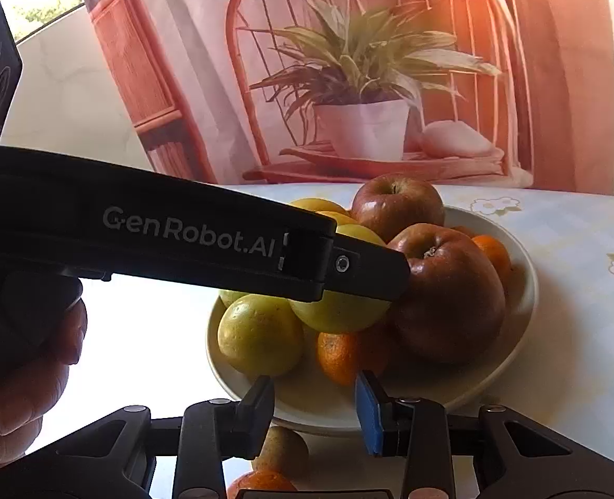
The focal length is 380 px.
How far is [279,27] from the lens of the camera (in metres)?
0.48

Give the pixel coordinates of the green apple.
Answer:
[338,311]

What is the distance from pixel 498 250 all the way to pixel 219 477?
0.644ft

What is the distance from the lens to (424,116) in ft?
1.50

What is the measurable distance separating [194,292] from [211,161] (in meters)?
0.44

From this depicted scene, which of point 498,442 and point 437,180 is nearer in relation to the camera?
point 498,442

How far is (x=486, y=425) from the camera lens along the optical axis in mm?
76

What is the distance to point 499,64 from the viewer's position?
0.37 meters

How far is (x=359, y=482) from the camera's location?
0.491ft

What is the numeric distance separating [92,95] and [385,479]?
1.08m

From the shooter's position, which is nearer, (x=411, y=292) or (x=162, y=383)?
(x=411, y=292)

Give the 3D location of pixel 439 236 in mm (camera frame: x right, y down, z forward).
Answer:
(60, -7, 172)

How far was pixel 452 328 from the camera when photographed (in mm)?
163

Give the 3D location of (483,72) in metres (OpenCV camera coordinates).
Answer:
(0.199, -0.209, 0.385)

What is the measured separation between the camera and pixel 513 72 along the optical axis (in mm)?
367

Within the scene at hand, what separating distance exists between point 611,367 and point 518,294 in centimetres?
6.8

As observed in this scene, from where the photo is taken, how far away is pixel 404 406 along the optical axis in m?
0.09

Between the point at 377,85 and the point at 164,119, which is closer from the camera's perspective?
the point at 377,85

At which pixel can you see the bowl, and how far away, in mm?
[523,282], 195 mm
